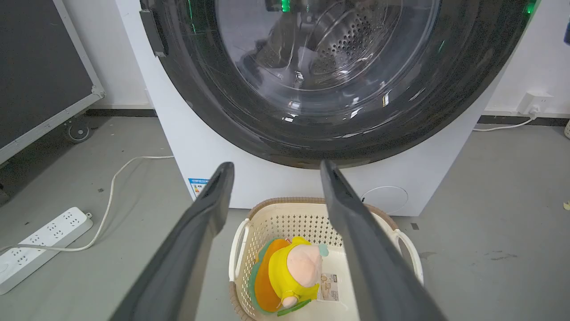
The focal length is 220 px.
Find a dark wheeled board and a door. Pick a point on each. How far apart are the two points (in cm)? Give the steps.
Dark wheeled board: at (40, 67), depth ≈ 72.3 cm
Door: at (249, 116), depth ≈ 37.7 cm
Offset across the image ≈ 82.7 cm
Depth offset = 72.3 − 37.7 = 34.6 cm
Total distance = √(offset across the image² + depth offset²) = √(82.7² + 34.6²) = 89.6 cm
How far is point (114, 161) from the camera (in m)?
0.84
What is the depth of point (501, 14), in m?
0.24
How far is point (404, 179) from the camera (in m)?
0.47
